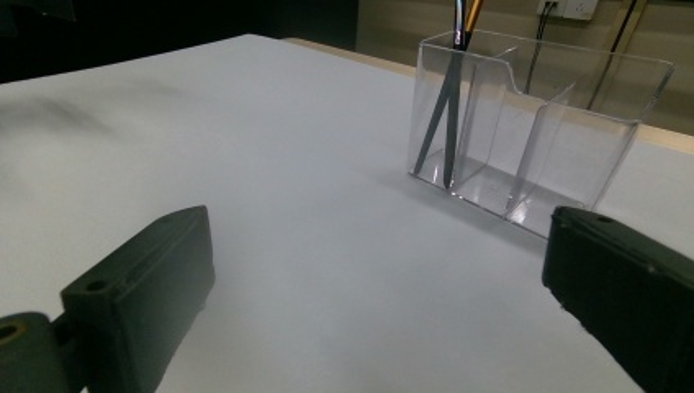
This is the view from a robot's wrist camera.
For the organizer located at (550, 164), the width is 124mm.
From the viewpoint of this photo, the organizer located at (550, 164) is 197mm away.
